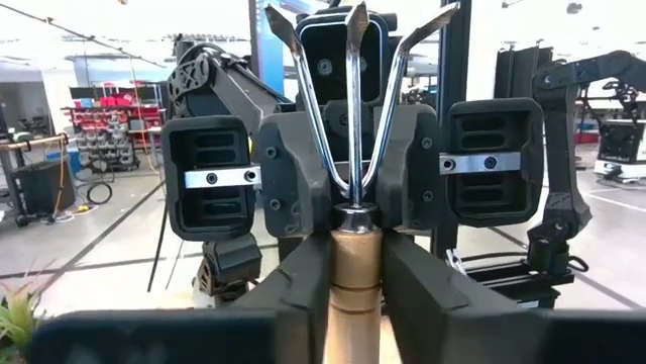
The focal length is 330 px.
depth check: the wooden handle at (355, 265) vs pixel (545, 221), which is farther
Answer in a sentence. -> The farther one is pixel (545, 221).
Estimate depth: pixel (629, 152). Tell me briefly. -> Somewhere near 13.0 feet.
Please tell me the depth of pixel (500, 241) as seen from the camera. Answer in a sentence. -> It's 8.7 feet away.
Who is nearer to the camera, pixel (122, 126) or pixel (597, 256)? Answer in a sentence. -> Pixel (597, 256) is in front.
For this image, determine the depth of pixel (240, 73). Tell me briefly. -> Around 1.3 feet.
